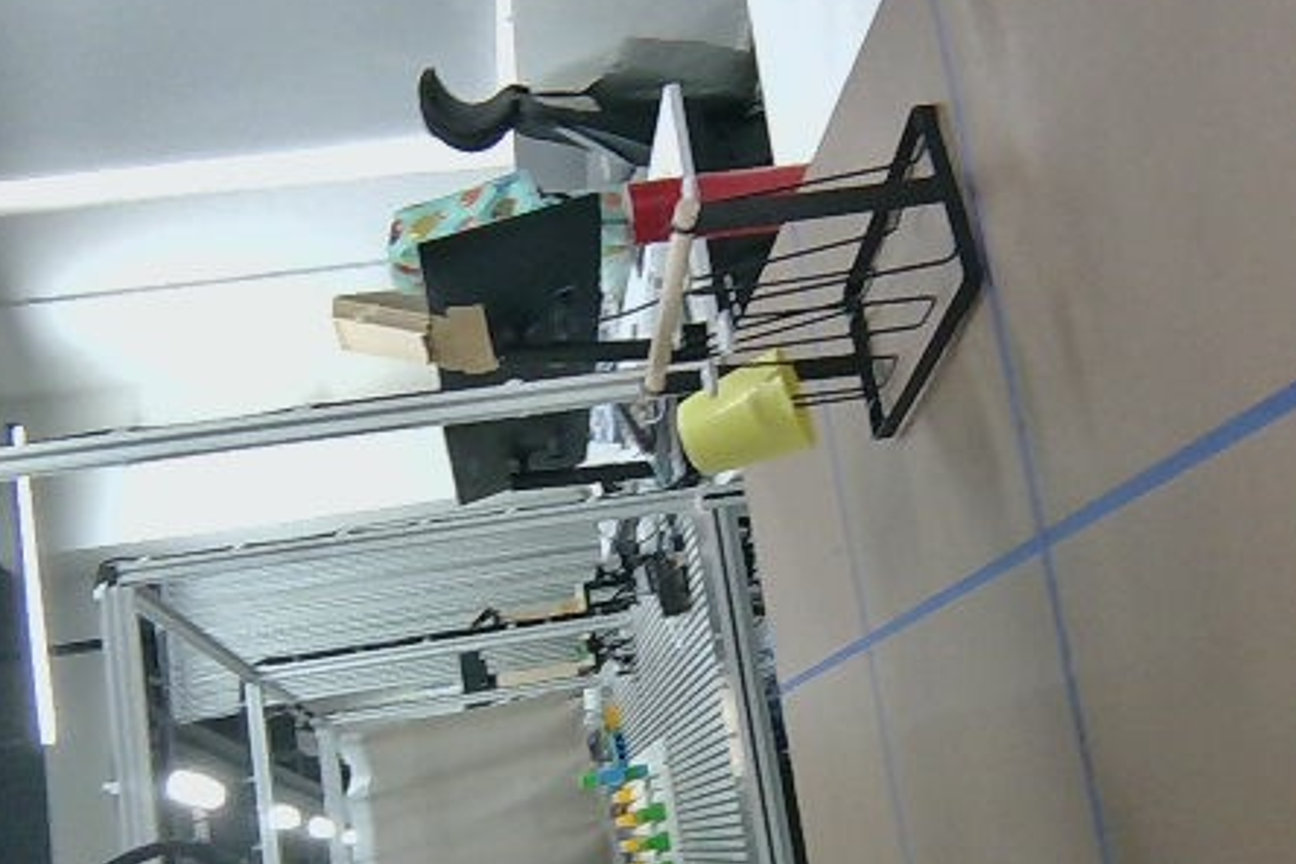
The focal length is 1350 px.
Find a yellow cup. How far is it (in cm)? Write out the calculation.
Position in the image: (737, 424)
Edges: (682, 435), (795, 397)
Span in the image = sqrt((795 - 682)^2 + (435 - 397)^2) = 119 px
Real span ≈ 8.5 cm
Distance from the camera = focal length * real span / span in the image = 1350 * 8.5 / 119 = 96.4 cm
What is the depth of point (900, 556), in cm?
106.4
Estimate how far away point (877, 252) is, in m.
0.996
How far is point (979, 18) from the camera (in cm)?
76.5
